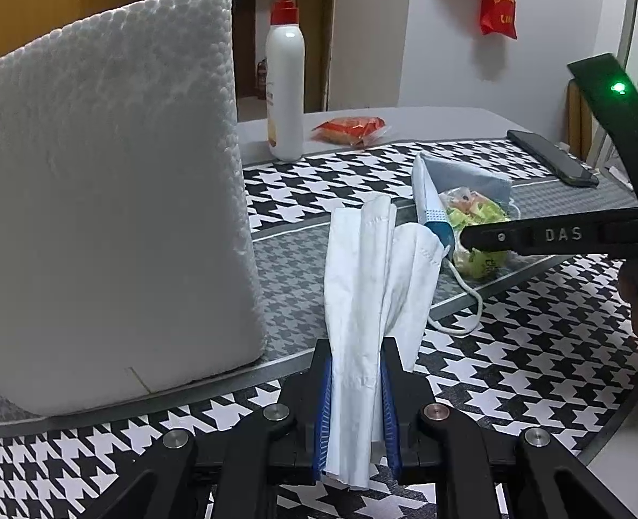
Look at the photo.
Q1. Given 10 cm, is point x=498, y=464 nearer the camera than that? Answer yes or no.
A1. Yes

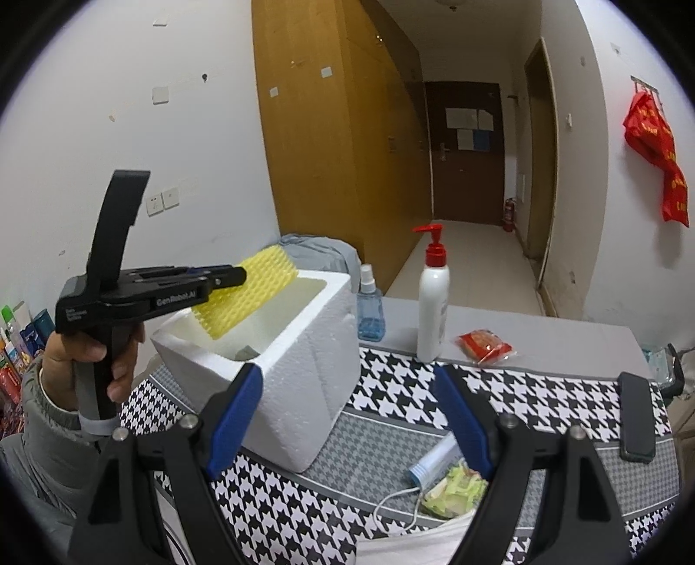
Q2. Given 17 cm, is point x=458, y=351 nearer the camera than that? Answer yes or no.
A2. No

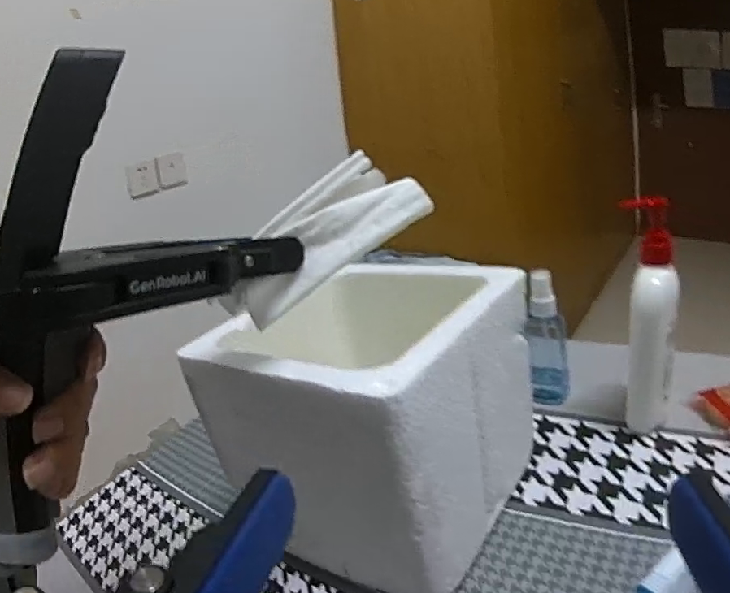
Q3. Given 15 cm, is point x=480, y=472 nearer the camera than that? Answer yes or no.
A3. No

